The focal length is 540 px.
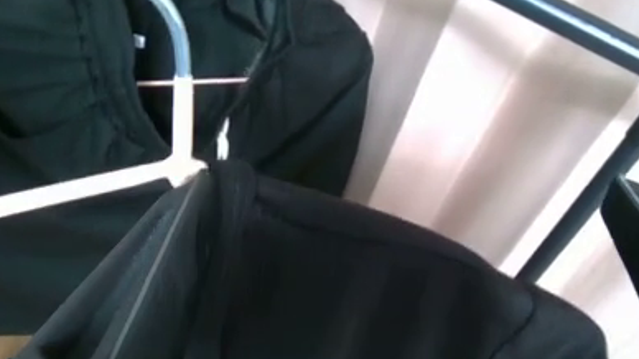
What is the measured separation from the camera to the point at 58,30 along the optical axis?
1.630 feet

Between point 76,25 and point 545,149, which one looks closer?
point 76,25

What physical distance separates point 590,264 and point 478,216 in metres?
0.192

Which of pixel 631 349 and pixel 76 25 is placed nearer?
pixel 76 25

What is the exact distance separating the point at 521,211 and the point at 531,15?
14.44 inches

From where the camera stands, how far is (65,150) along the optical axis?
0.532 m

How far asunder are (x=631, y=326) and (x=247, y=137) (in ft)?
2.181

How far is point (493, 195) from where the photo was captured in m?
0.733

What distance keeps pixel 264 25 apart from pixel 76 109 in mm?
213

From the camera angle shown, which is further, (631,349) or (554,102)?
(631,349)

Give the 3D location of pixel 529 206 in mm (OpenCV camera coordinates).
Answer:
(287, 36, 707)

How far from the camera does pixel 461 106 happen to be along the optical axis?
0.678m

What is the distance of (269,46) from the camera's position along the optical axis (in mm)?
616

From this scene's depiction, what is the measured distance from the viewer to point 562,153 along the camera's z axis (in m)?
0.650

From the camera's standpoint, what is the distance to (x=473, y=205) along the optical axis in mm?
758

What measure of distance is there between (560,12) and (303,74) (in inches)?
12.23

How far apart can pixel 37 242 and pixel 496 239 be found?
586 millimetres

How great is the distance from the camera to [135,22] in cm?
55.3

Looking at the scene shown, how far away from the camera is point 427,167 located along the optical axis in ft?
2.460

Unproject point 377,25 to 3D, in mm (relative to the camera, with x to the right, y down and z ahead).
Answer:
(74, -191, 676)

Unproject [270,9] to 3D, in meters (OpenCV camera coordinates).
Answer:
(-0.051, -0.184, 0.601)
